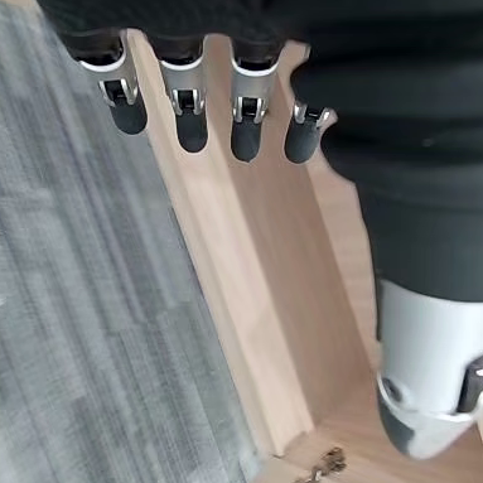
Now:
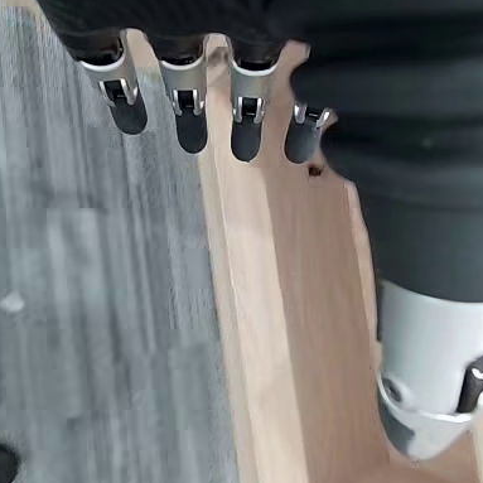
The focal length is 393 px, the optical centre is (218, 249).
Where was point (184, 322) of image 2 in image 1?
[166, 285]
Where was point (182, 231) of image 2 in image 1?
[144, 197]
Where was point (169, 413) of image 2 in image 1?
[170, 373]
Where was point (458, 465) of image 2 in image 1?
hidden
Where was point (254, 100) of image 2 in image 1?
on the gripper
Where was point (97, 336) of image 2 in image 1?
[84, 315]
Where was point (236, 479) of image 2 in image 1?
[242, 418]
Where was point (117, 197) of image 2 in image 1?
[72, 172]
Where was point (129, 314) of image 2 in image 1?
[110, 288]
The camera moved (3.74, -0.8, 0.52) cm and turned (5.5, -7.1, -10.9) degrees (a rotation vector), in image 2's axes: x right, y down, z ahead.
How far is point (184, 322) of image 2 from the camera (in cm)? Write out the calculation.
Same point in image 1: (166, 285)
Lens distortion: small
With the camera's turn undone = (166, 285) rotated by (-5.5, 7.1, 10.9) degrees = (205, 317)
Parallax in x = 205 - 184 = 21 px
Pixels from centre = 205 - 218 = -13 px
Depth = (focal length * move right - pixels from centre * move ahead) / parallax = (393 * 3.74 - (-13) * 0.52) / 21 = (1469.82 - (-6.76)) / 21 = 1476.58 / 21 = 70.3 cm
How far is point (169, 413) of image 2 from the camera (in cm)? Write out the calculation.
Same point in image 1: (170, 373)
Lens distortion: small
With the camera's turn undone = (170, 373) rotated by (-5.5, 7.1, 10.9) degrees = (191, 407)
Parallax in x = 191 - 169 = 22 px
Pixels from centre = 191 - 218 = -27 px
Depth = (focal length * move right - pixels from centre * move ahead) / parallax = (393 * 3.74 - (-27) * 0.52) / 22 = (1469.82 - (-14.04)) / 22 = 1483.86 / 22 = 67.4 cm
